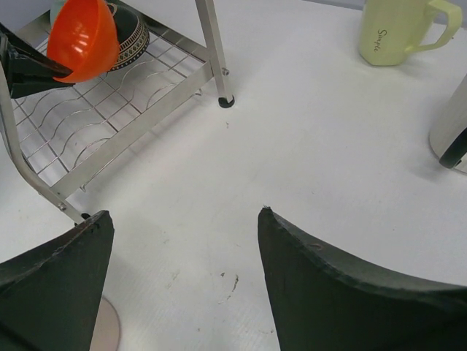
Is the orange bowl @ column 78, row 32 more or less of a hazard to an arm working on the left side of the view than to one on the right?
more

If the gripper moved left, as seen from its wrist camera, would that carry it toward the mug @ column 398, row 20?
no

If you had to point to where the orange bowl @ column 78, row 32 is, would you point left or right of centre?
left

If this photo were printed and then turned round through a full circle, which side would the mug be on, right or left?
right

